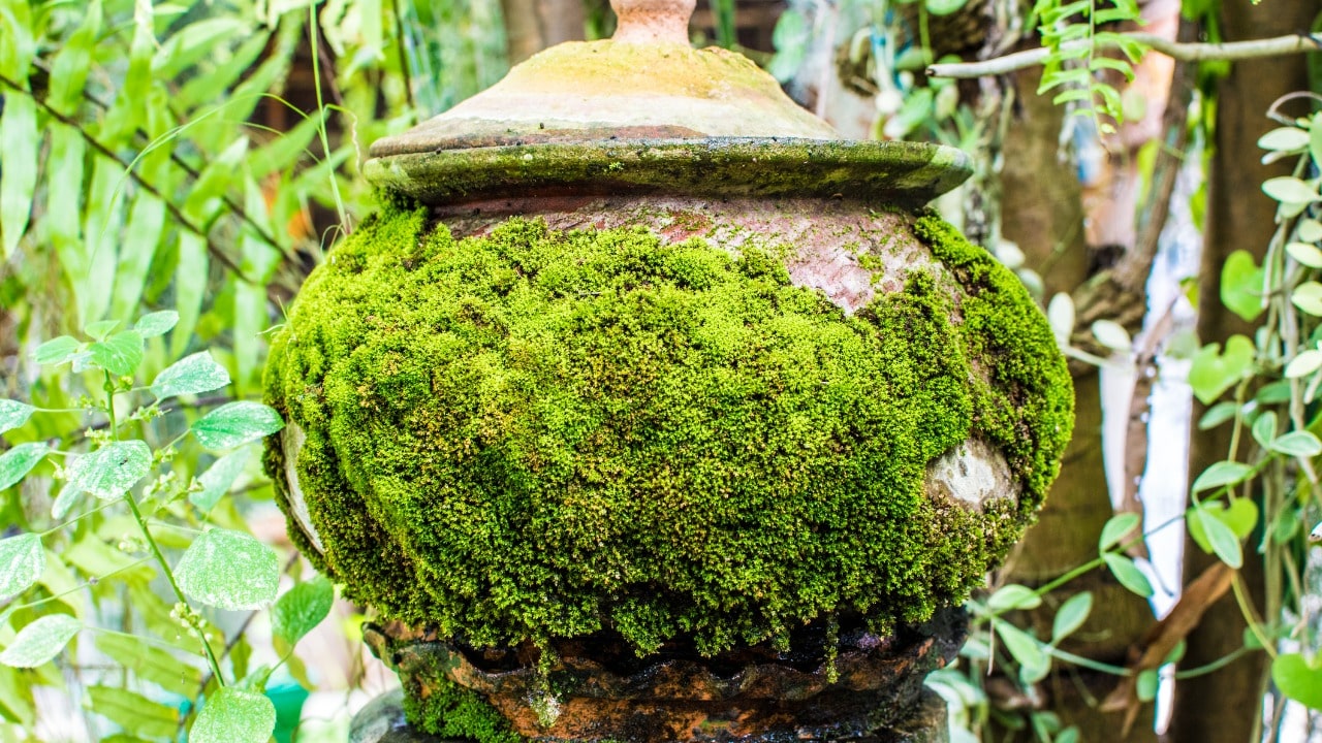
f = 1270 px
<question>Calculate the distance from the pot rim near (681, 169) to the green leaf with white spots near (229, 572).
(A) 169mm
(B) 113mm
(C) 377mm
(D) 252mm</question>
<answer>D</answer>
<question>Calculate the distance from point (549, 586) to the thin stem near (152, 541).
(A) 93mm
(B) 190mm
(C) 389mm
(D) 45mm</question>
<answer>B</answer>
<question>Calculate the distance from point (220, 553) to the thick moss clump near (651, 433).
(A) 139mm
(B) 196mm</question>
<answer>B</answer>
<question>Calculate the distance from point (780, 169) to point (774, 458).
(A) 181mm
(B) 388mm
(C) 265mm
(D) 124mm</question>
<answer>D</answer>
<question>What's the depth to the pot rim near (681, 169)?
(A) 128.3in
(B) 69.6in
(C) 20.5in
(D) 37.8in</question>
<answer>C</answer>
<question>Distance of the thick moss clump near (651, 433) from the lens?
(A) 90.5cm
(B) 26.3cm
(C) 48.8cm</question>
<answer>C</answer>
